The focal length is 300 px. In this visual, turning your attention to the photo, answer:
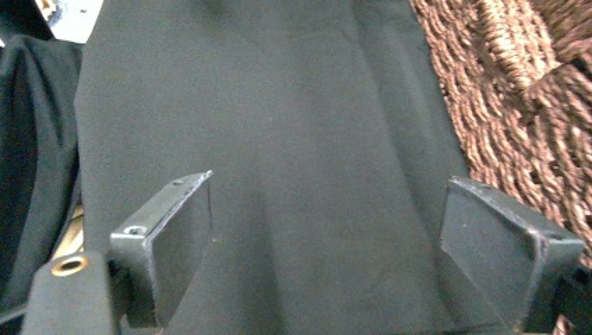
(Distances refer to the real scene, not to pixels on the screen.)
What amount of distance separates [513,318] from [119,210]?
0.16 metres

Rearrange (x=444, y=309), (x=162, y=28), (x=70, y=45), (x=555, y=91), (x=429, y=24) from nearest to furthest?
(x=555, y=91) → (x=444, y=309) → (x=162, y=28) → (x=429, y=24) → (x=70, y=45)

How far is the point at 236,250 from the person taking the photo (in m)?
0.15

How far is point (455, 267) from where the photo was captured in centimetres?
16.3

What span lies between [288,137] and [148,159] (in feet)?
0.25

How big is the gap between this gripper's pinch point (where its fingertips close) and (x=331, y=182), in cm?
6.1

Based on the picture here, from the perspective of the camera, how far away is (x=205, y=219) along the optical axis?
94mm

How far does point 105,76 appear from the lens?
0.17 meters

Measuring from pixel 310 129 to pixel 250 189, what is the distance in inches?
2.00

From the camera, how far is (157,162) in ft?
0.53

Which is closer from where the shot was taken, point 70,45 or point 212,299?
point 212,299

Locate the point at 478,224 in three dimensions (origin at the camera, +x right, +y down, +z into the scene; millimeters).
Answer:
(49, 15, 81)

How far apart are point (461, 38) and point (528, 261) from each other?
0.17 metres

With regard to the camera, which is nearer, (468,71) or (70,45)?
(468,71)

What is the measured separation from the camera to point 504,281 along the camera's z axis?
7.2cm

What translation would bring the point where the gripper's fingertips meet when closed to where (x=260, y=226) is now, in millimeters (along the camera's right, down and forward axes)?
(-27, 25, 47)

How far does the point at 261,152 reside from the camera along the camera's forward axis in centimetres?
17.2

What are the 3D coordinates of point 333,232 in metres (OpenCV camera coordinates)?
(0.020, 0.035, 0.163)

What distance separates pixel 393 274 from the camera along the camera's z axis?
0.521ft

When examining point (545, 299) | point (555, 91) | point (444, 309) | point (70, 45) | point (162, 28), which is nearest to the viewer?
point (545, 299)

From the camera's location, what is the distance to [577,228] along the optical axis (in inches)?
5.30

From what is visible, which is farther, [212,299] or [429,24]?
[429,24]

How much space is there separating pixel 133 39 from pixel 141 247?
0.17 metres

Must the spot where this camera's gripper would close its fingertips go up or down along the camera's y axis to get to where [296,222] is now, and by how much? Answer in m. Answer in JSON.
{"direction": "down", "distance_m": 0.023}

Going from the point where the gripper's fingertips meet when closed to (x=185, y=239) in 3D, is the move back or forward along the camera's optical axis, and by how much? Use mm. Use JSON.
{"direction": "back", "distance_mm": 33}

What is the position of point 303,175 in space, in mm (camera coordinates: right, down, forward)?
(5, 4, 171)

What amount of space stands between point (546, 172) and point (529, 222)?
0.340 feet
